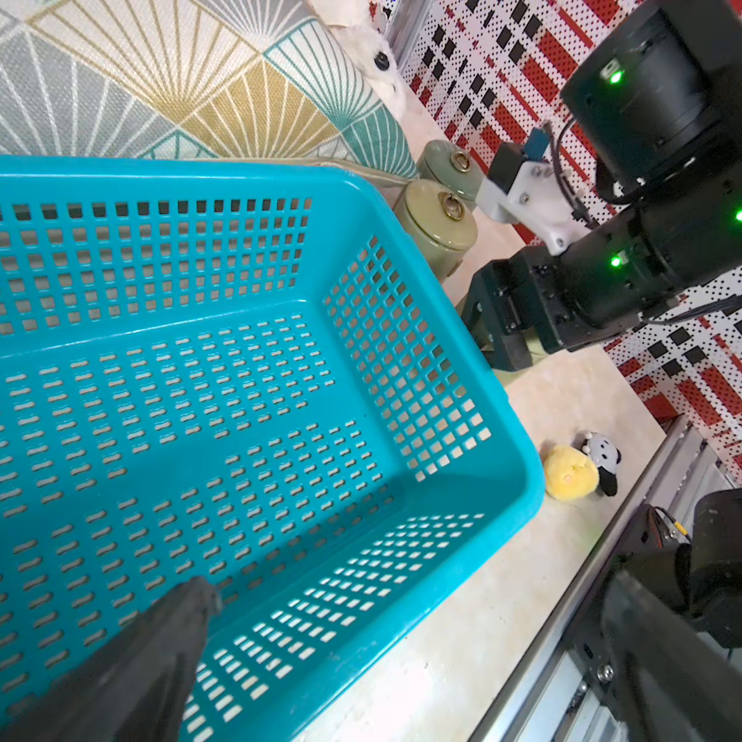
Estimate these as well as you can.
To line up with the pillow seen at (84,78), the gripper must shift left.
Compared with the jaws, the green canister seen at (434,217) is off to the right.
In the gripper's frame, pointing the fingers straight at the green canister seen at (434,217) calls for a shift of 3 centimetres to the right and 3 centimetres up.
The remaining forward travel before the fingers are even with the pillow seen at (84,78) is 19 centimetres.
